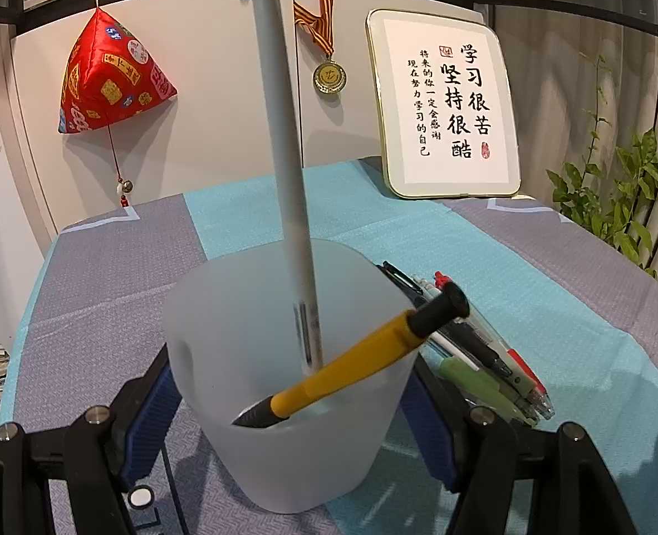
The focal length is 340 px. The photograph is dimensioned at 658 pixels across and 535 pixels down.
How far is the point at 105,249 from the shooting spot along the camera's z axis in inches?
11.19

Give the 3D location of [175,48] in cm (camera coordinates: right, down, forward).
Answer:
(-24.4, -36.2, 43.6)

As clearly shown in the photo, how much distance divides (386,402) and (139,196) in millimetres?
611

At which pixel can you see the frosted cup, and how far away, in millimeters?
(292,465), 82 millimeters

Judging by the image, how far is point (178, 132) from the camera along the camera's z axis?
1.712 feet

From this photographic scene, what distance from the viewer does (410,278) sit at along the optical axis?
25.1cm

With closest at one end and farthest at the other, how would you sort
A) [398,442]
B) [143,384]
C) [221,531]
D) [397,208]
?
[143,384]
[221,531]
[398,442]
[397,208]

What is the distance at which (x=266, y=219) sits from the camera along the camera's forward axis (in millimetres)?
332

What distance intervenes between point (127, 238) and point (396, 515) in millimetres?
327

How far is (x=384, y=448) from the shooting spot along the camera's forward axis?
0.15m

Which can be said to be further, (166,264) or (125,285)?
(166,264)

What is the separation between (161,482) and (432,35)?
0.49 meters

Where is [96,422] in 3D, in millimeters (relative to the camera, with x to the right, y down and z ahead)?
(-56, 39, 64)

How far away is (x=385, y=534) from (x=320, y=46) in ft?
2.16

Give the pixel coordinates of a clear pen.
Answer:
(287, 173)

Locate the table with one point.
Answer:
(543,273)

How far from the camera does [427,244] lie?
0.969 ft

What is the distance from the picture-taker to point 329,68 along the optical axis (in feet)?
1.84

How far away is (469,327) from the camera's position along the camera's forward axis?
0.644 feet

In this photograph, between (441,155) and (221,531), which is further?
(441,155)

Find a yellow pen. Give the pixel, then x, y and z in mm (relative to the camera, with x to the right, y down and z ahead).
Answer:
[348,368], at (5, 23, 75)
